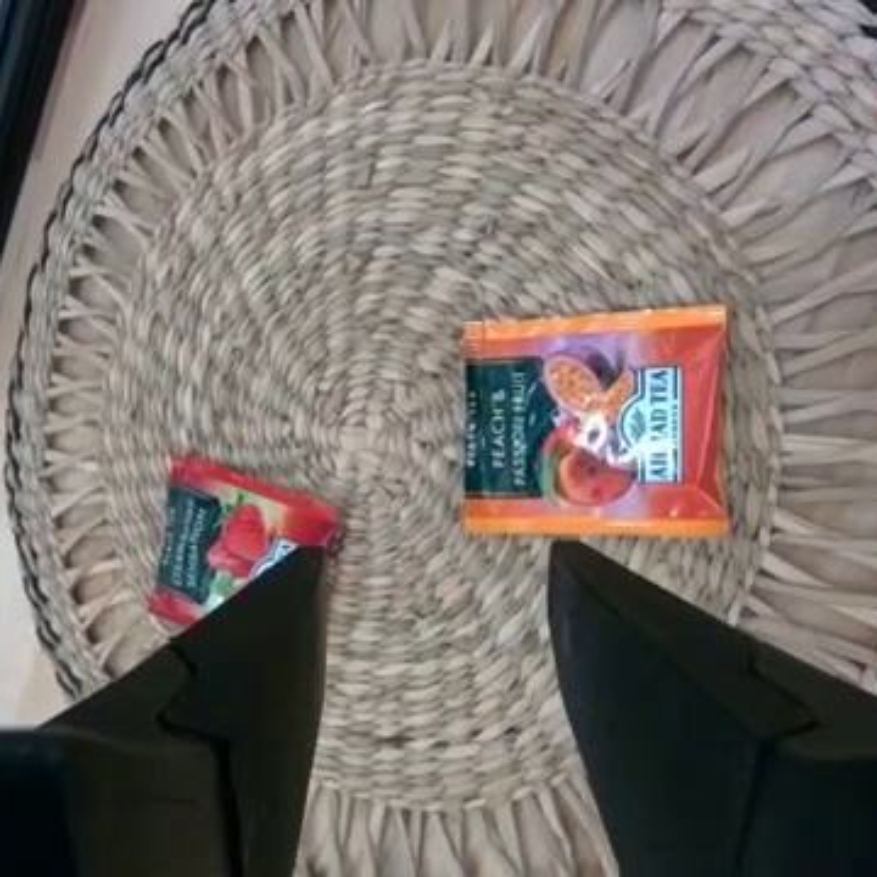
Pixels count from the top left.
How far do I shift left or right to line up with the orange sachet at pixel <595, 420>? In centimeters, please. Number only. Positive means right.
5.5
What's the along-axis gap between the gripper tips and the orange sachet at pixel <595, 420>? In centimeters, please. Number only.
12.2
